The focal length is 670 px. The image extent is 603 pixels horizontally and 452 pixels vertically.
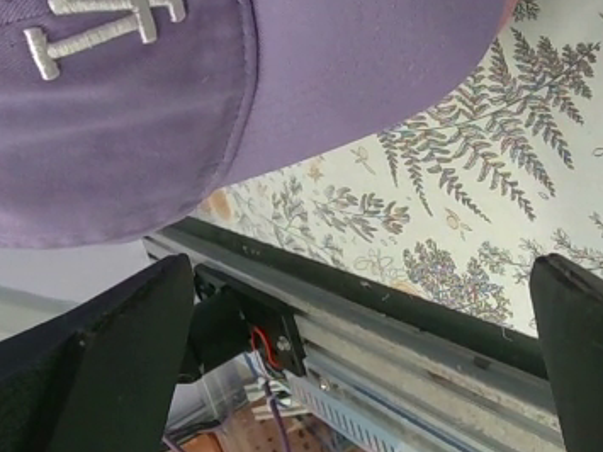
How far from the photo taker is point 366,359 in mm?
493

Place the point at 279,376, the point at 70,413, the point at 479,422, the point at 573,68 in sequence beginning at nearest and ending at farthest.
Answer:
the point at 70,413
the point at 573,68
the point at 479,422
the point at 279,376

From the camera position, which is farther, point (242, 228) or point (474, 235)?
point (242, 228)

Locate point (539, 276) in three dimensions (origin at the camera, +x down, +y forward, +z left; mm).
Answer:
(11, 140, -51)

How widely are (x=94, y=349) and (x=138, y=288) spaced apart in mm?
23

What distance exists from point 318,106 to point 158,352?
0.11m

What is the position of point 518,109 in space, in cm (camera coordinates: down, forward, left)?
(-4.9, 27.2, -9.2)

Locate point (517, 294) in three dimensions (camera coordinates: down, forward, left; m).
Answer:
(0.034, 0.323, -0.107)

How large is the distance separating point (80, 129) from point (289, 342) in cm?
42.3

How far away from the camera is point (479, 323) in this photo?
0.38 meters

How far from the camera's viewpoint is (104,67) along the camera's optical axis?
17.2cm

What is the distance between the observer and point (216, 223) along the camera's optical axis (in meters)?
0.65

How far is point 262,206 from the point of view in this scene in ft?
1.78

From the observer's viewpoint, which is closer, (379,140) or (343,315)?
(379,140)

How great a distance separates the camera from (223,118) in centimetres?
20.8

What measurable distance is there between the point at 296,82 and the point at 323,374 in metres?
0.40

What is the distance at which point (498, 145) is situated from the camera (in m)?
0.29

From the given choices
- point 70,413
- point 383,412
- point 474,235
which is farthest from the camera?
point 383,412

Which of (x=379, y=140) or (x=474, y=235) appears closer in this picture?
(x=474, y=235)

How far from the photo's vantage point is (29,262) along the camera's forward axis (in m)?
0.86

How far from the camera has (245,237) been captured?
0.62 metres

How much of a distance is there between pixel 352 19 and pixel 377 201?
0.707 feet

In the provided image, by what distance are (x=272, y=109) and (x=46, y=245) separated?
0.08 metres
